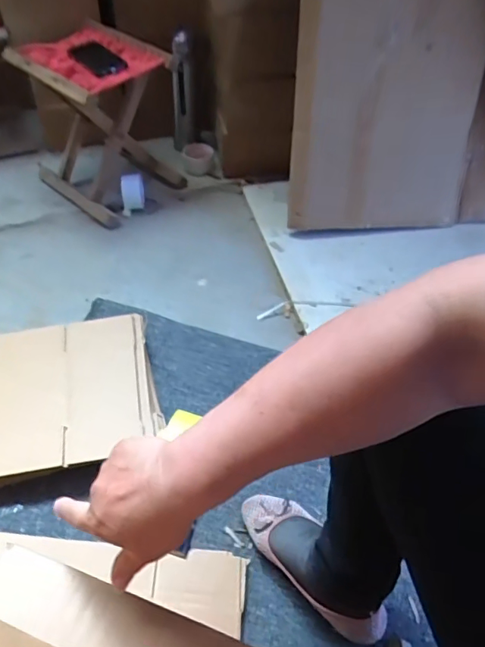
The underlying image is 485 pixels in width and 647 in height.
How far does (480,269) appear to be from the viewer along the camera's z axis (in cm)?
30.1

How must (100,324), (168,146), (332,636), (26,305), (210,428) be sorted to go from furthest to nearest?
(168,146) → (26,305) → (100,324) → (332,636) → (210,428)

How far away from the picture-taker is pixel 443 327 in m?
0.289

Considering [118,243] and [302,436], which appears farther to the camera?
[118,243]

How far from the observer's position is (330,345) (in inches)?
12.28

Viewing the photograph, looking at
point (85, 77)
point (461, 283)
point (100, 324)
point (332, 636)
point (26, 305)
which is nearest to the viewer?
point (461, 283)

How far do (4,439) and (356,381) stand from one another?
2.073 ft

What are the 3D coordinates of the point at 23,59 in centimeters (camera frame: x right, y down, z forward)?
(-50.6, -59.5, 114.7)

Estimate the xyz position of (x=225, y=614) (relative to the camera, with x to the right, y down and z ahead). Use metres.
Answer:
(-0.023, 0.387, 0.599)

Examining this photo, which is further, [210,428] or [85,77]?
[85,77]

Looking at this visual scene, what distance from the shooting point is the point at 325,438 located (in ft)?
1.043

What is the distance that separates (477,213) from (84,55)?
994 mm

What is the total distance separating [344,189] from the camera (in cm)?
142.8

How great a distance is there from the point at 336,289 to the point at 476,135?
461 millimetres

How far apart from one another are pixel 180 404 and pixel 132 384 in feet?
0.319

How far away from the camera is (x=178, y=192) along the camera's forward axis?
134.1cm

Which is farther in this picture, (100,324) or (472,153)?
(472,153)

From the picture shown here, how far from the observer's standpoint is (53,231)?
119.7 cm

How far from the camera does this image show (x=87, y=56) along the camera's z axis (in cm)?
120.1

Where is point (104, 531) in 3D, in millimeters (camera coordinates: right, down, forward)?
(-107, 162, 350)

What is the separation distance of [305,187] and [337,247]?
311mm

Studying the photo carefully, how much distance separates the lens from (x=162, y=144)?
1525mm

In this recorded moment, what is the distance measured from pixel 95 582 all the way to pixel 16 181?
1.247 m
